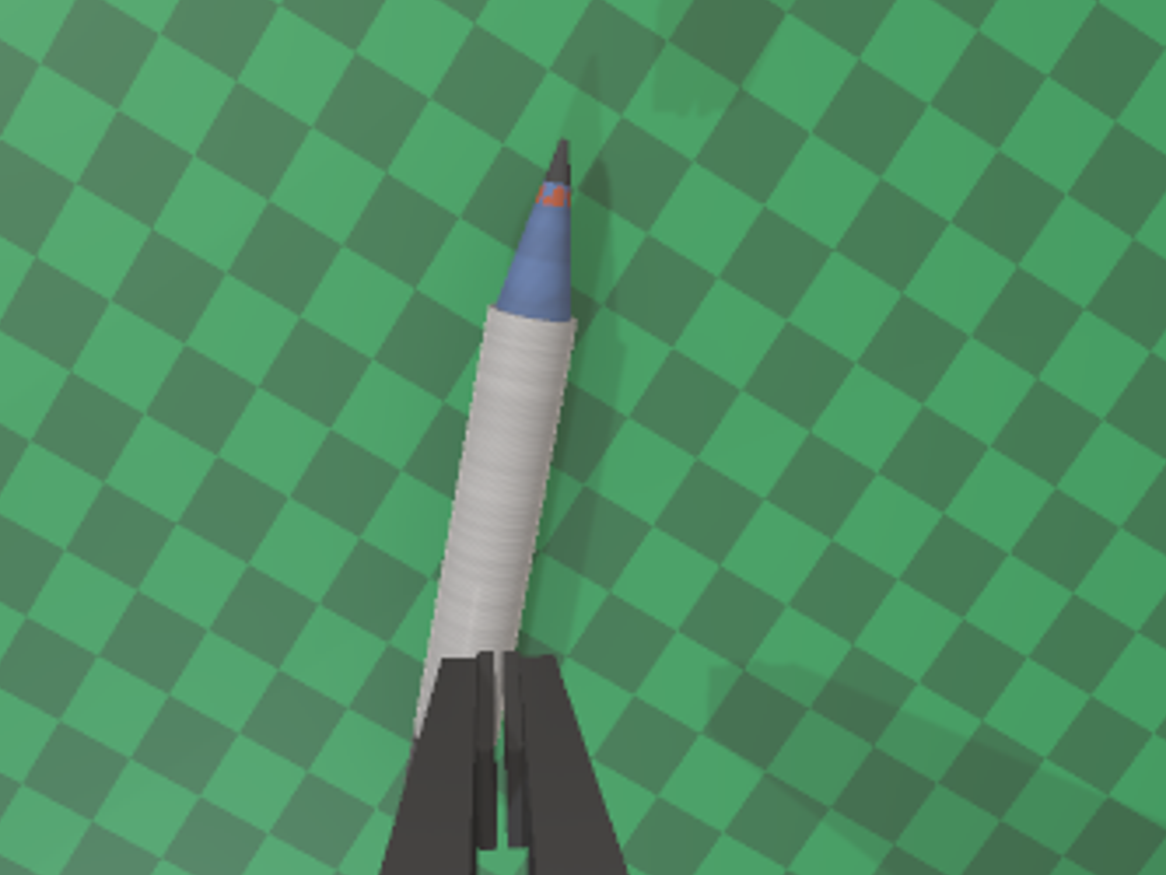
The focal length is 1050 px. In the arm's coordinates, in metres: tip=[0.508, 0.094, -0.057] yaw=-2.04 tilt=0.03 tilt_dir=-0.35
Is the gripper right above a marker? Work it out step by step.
Marker: pixel (509, 446)
Where the gripper would land: (497, 589)
Error right in the image ≈ 0.002 m
Error up in the image ≈ 0.018 m
Image right, in the arm's axes = (cos(yaw), sin(yaw)) = (cos(-2.04), sin(-2.04)) = (-0.452, -0.892)
Image up, in the arm's axes = (-sin(yaw), cos(yaw)) = (0.892, -0.452)
Move = error right · image right + error up · image up = 0.002 · (-0.452, -0.892) + 0.018 · (0.892, -0.452) = (0.015, -0.010) m
New position = tip + move = (0.508, 0.094) + (0.015, -0.010) = (0.523, 0.084) m
Length of the move = √(0.015² + (-0.010)²) = 0.018 m
Lined up (within 0.02 m)? 0.018 < 0.02, so yes
